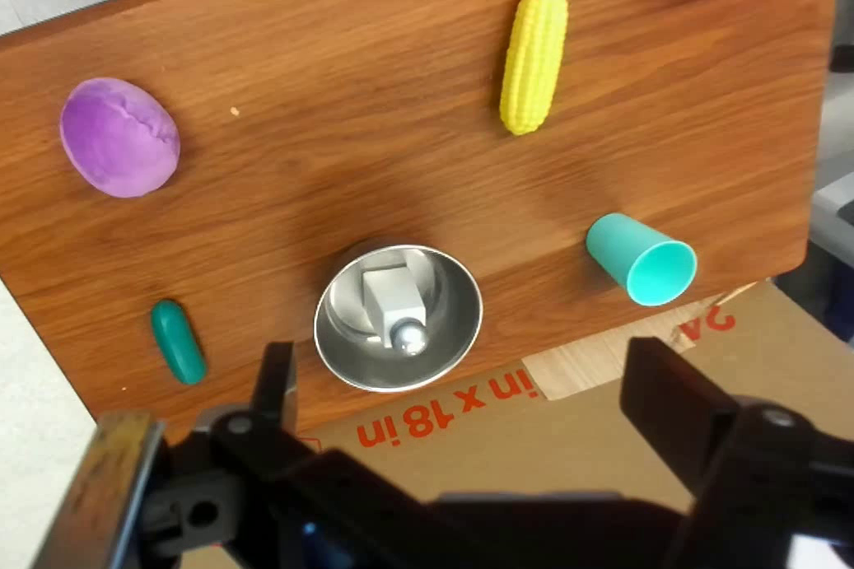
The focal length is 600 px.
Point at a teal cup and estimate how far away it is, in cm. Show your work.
Pixel: (638, 257)
Edges: (586, 238), (689, 286)
Size in pixels = sqrt((689 - 586)**2 + (286 - 238)**2) = 114 px
Physical size ~ 7.8 cm
Distance = focal length * physical size / size in pixels = 600 * 7.8 / 114 = 41.1 cm
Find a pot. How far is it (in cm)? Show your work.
Pixel: (441, 359)
Edges: (378, 249), (417, 388)
Size in pixels = sqrt((417 - 378)**2 + (388 - 249)**2) = 144 px
Physical size ~ 11.0 cm
Distance = focal length * physical size / size in pixels = 600 * 11.0 / 144 = 45.8 cm
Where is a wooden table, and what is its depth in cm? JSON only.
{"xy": [322, 124], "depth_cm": 39.6}
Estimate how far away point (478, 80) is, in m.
0.398
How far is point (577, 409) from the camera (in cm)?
50.7
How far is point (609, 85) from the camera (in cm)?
41.4
